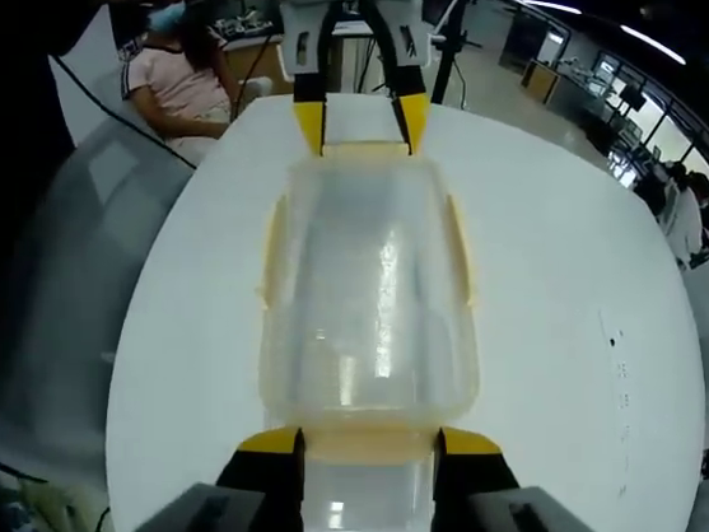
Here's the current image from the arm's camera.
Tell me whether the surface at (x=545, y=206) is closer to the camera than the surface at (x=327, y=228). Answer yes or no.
no
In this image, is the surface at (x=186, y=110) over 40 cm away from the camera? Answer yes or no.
yes
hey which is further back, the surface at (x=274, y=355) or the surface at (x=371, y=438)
the surface at (x=274, y=355)
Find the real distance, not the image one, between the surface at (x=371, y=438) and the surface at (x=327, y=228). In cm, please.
16.0 cm
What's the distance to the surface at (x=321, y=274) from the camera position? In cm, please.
20.1 cm
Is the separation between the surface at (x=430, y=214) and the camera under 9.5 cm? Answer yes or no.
no
